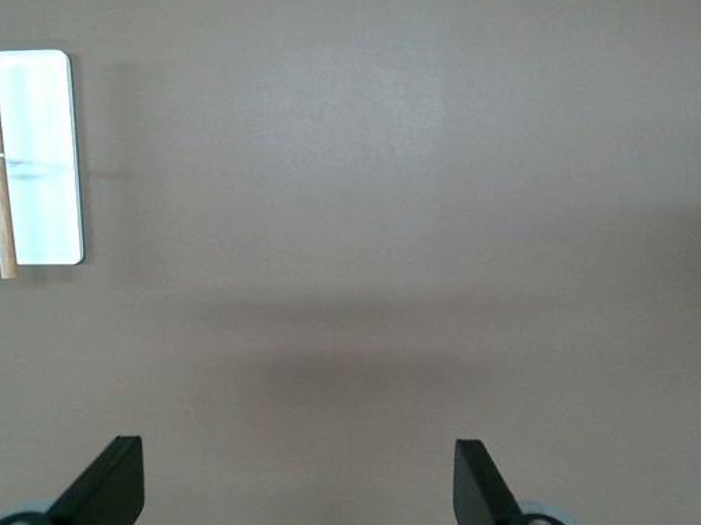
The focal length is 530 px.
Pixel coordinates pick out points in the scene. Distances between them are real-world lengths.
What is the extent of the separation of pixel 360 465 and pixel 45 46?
605 millimetres

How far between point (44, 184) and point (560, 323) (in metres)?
0.612

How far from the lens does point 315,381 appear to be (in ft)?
2.049

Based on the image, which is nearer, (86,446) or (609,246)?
(609,246)

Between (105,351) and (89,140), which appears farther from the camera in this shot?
(105,351)

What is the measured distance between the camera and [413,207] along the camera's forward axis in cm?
59.1

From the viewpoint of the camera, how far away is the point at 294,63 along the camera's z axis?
56.9 centimetres

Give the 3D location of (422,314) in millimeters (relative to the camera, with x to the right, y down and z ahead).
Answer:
(82, 60, 610)

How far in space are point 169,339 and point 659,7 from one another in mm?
652

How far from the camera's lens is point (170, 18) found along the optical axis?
0.564m

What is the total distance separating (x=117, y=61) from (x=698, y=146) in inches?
25.33

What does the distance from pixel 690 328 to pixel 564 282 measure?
0.503 feet

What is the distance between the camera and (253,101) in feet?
1.890

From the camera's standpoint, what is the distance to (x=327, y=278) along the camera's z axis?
60.6 centimetres

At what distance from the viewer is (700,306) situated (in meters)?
0.601

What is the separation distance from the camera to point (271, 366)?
623mm

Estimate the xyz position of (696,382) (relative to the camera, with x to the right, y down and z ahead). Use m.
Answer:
(0.396, 0.138, 0.614)

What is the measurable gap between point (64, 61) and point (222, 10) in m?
0.187

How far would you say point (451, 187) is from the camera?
586 millimetres

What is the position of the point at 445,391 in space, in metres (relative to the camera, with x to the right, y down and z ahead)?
(0.111, 0.150, 0.623)

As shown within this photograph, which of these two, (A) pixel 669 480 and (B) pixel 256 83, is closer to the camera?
(B) pixel 256 83
